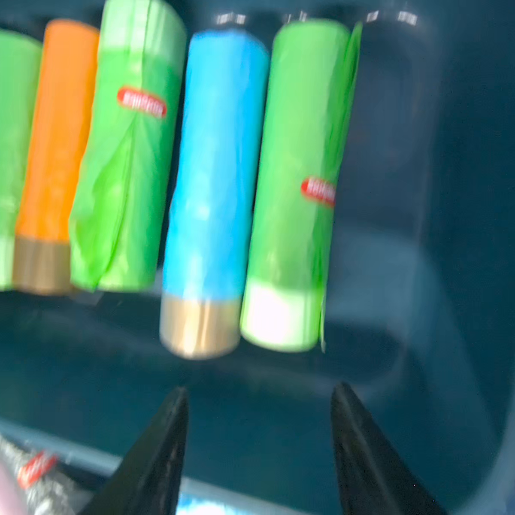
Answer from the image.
1. Point to a blue roll, then give the depth in cm.
(214, 178), 14 centimeters
2. Where in the image do you see a green roll, and how far from the camera (in cm)?
(295, 188), 13 centimeters
